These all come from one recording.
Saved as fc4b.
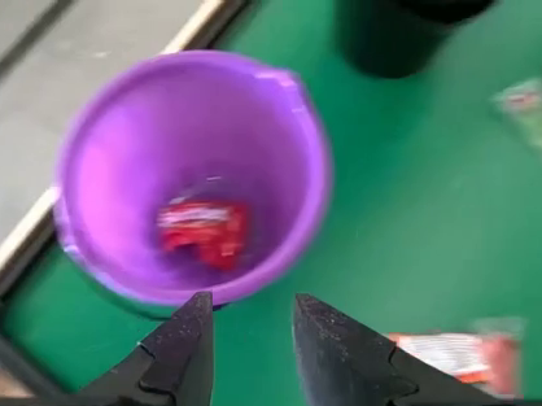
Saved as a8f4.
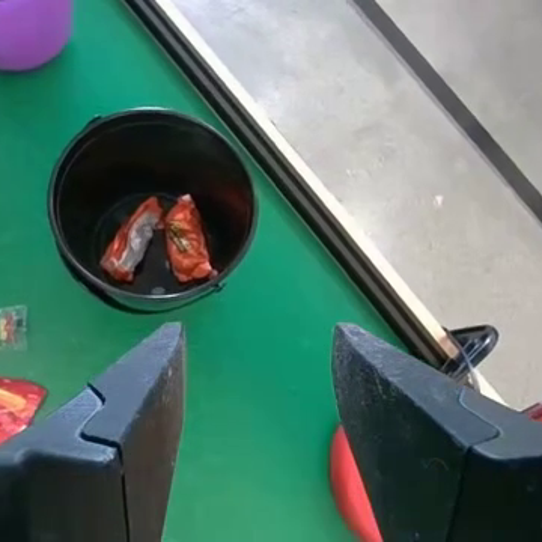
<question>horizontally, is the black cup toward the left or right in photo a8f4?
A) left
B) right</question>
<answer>A</answer>
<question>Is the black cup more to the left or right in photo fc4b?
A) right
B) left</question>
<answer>A</answer>
